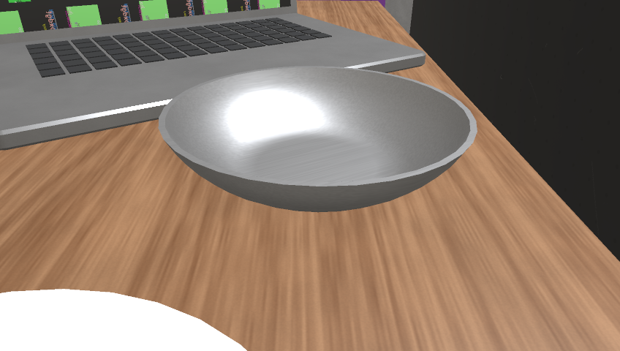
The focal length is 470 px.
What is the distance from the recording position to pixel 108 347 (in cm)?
12.5

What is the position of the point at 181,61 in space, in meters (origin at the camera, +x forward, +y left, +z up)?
(0.386, 0.106, 0.094)

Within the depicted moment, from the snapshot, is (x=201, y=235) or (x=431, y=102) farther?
(x=431, y=102)

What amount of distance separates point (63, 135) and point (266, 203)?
6.35 inches

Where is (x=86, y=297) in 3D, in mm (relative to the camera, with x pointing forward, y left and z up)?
(134, 64, -35)

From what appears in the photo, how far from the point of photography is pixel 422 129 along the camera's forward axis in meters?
0.254

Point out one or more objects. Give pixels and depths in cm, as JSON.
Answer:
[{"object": "bowl", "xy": [317, 135], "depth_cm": 27.8}]

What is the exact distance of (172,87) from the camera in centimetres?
32.8

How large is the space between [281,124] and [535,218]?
147 millimetres

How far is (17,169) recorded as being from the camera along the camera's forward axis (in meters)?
0.246

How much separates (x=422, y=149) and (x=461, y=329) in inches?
4.33

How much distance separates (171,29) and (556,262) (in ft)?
1.414

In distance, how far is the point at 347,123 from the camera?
11.13 inches

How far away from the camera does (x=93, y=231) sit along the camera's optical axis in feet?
0.652

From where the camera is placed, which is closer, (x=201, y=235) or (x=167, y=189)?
(x=201, y=235)

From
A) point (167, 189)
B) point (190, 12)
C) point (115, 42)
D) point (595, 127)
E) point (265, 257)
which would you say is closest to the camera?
point (265, 257)

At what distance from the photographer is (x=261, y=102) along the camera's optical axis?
0.931 feet

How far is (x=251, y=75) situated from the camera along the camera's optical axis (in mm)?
284
